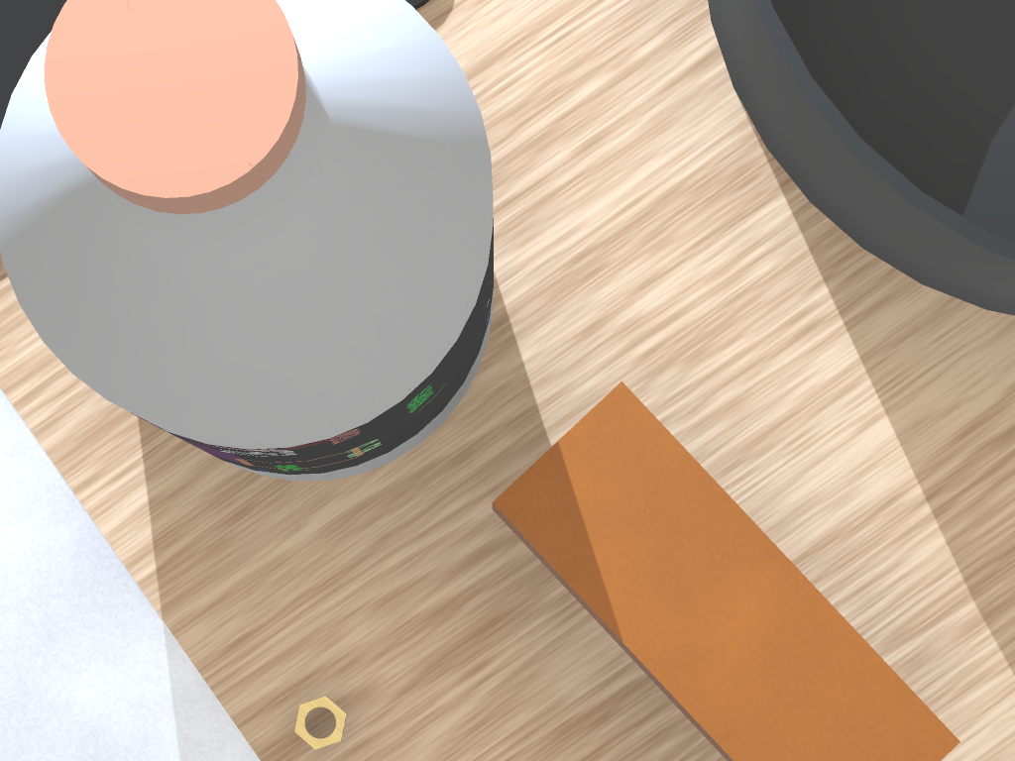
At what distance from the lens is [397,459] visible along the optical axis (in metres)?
0.700

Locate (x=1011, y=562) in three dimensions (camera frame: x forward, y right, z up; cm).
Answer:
(69.9, 10.4, -3.7)

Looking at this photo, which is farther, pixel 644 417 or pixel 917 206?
pixel 644 417

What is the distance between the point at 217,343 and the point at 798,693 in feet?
0.655

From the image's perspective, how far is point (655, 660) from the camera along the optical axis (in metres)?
0.648

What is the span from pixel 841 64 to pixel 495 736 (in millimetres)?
155

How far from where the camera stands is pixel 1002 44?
70.2 centimetres

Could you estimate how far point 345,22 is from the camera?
1.615 ft

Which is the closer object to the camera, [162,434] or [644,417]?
[644,417]

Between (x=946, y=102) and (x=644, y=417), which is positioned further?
(x=946, y=102)

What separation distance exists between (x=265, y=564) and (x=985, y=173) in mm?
168

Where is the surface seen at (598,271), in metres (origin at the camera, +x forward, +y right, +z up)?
(0.702, 0.019, 0.023)

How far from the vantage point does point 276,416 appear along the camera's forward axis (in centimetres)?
50.8

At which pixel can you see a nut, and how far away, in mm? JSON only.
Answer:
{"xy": [307, 734], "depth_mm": 691}

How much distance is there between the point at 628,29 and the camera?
2.315 feet

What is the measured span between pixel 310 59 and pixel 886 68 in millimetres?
255

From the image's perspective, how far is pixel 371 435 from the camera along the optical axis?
1.919ft

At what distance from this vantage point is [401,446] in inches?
26.35
